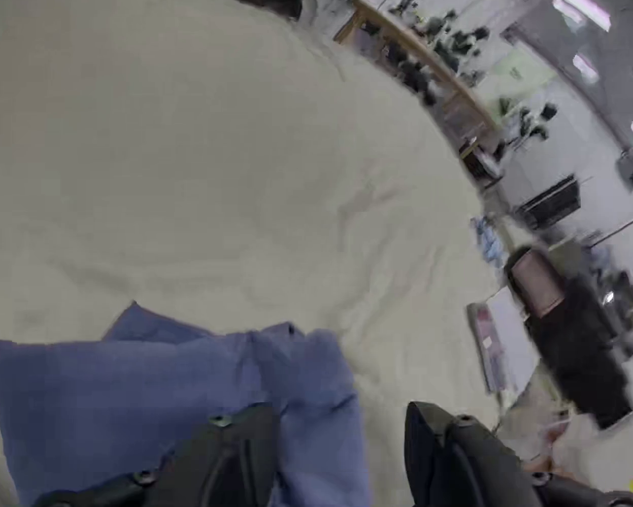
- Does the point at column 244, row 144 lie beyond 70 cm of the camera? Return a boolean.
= False
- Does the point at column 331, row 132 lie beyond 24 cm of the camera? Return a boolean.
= True
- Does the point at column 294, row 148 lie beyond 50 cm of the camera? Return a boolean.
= False
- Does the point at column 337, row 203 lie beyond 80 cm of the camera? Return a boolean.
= False
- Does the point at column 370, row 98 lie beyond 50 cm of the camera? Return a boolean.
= True
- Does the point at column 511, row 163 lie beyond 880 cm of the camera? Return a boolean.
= False
